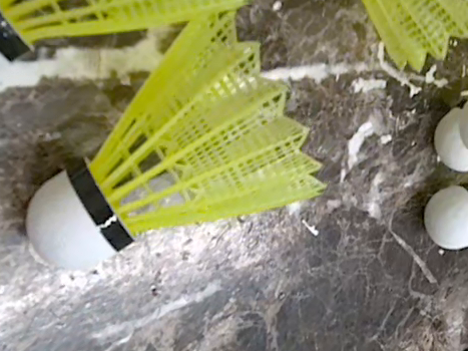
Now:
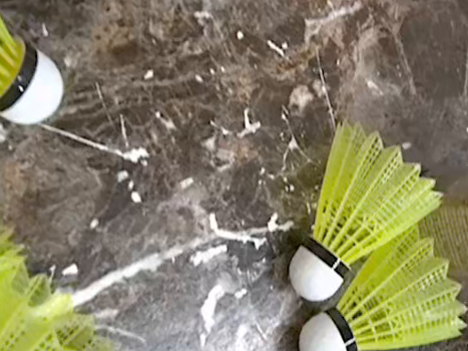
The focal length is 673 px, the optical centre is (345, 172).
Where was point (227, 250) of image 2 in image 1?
[386, 87]
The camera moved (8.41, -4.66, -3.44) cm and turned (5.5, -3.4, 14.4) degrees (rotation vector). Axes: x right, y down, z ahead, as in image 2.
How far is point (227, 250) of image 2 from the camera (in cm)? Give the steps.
Match in image 1: (386, 87)
Lens distortion: small, but non-square pixels can throw off triangulation
Depth ≈ 31.9 cm
